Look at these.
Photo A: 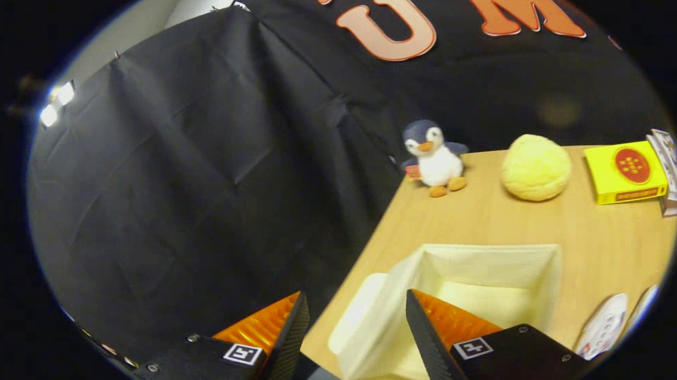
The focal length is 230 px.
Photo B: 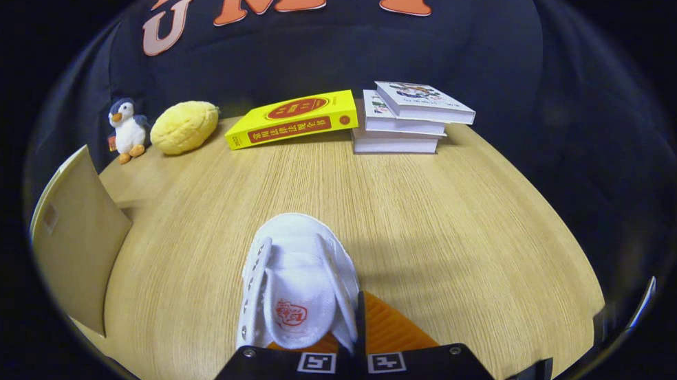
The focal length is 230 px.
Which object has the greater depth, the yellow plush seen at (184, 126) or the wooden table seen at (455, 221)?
the yellow plush
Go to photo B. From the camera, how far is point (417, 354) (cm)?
around 5.9 centimeters
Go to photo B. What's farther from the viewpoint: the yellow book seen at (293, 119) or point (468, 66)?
point (468, 66)
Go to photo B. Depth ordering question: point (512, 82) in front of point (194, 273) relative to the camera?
no
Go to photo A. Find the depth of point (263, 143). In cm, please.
around 82.0 centimeters
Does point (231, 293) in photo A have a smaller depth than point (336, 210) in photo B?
no
